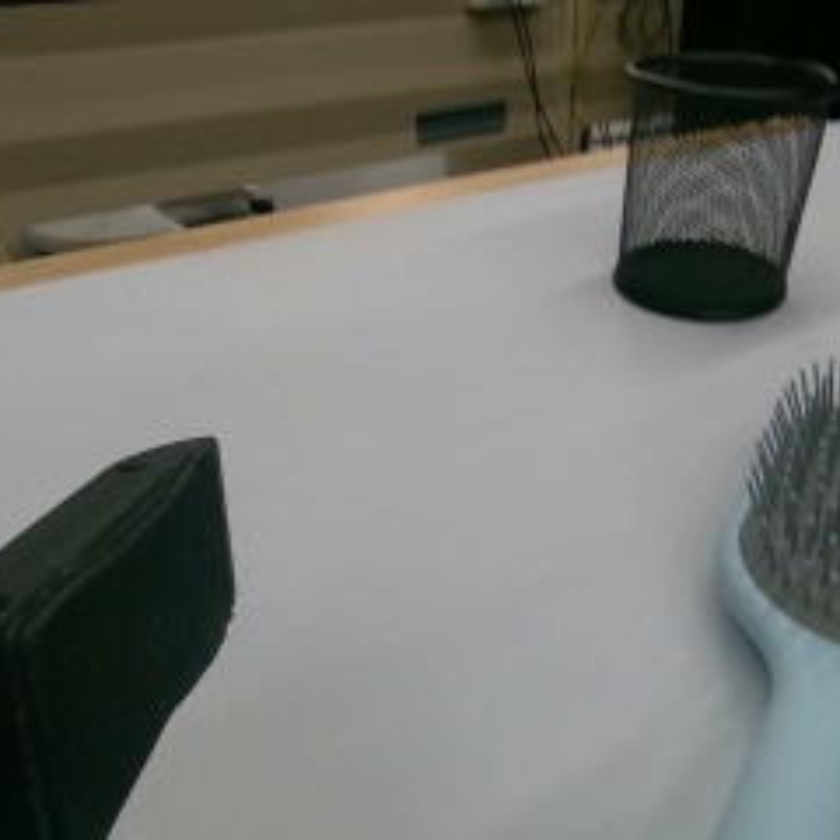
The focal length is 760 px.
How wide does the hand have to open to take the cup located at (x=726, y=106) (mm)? about 75 mm
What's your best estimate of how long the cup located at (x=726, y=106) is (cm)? about 12.5 cm
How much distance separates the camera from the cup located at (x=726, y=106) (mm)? about 292 mm
